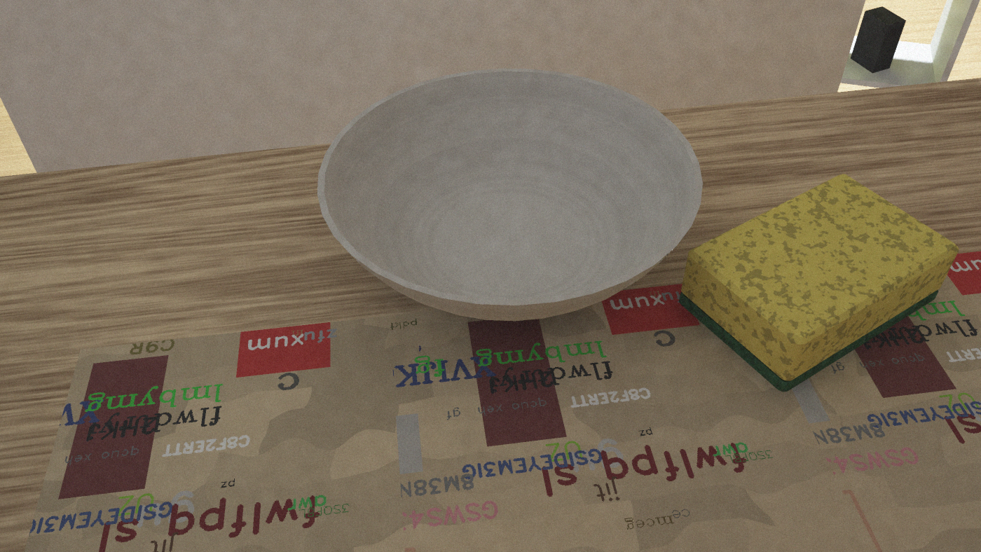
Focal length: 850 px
closer to camera: the sponge located at column 814, row 279 or the bowl located at column 509, row 192?
The sponge
Tell me the distance from the viewpoint to point column 452, row 54.
Around 0.756 m
What's the spatial distance between the sponge located at column 814, row 279 and the bowl located at column 509, row 192?
Around 0.157 m
Checking: how far is point column 799, row 188 from point column 914, row 97?
Around 0.120 m
If I drew a straight line from point column 659, row 248 to point column 434, row 118, how long would it be?
Around 0.142 m
Do you think point column 486, row 518 or point column 659, row 248 is closer to the camera?
Point column 486, row 518
How far away from the viewer does point column 799, row 188 sit?
Around 0.441 m
